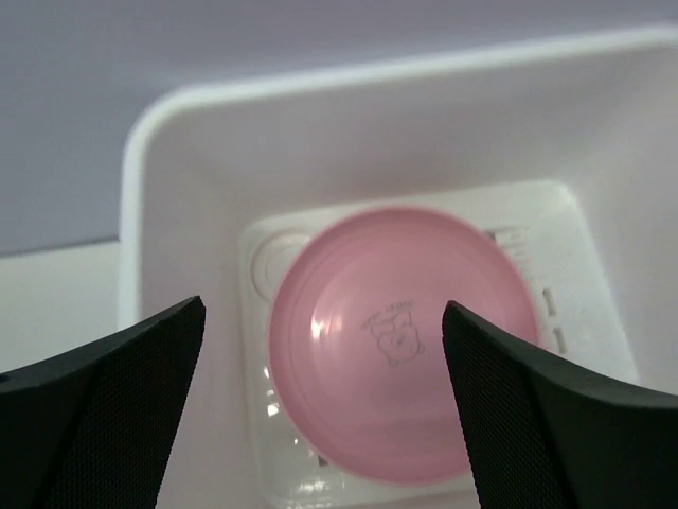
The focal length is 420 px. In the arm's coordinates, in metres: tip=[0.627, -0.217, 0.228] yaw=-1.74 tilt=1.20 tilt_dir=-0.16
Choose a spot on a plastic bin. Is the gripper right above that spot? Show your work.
Plastic bin: pixel (540, 140)
Going straight down, the gripper lands at: (336, 350)
Offset right in the image ≈ 0.153 m
Offset up in the image ≈ 0.151 m
Image right, in the arm's axes = (cos(yaw), sin(yaw)) = (cos(-1.74), sin(-1.74)) = (-0.168, -0.986)
Image up, in the arm's axes = (-sin(yaw), cos(yaw)) = (0.986, -0.168)
Move = offset right * image right + offset up * image up = 0.153 * (-0.168, -0.986) + 0.151 * (0.986, -0.168) = (0.123, -0.176) m
Target = tip + move = (0.627, -0.217) + (0.123, -0.176) = (0.750, -0.393) m
Distance to move = sqrt(0.123^2 + (-0.176)^2) = 0.215 m
Lined up (within 0.02 m)? 0.215 >= 0.02, so no
